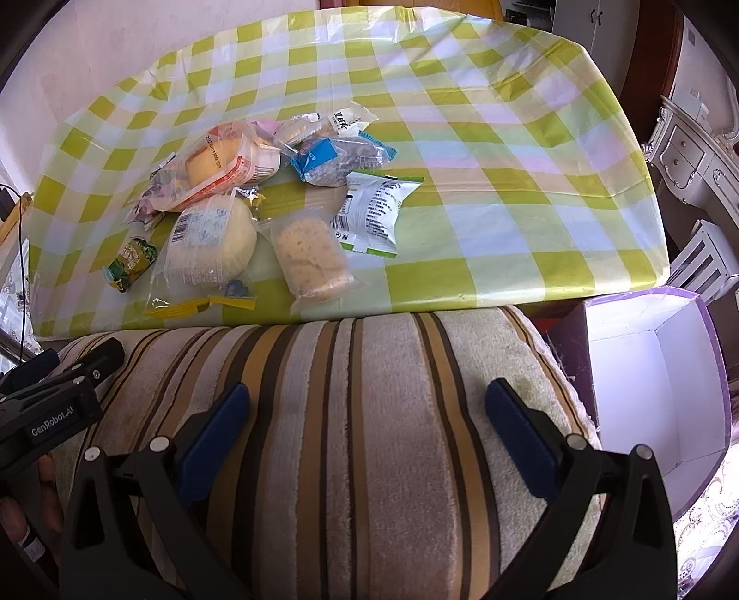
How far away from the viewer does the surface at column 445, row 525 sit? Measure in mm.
66
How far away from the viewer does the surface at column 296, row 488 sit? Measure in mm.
81
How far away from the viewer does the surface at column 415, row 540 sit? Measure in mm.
63
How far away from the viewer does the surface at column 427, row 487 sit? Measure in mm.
78
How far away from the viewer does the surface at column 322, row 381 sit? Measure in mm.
119
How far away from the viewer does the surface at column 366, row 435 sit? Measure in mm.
97
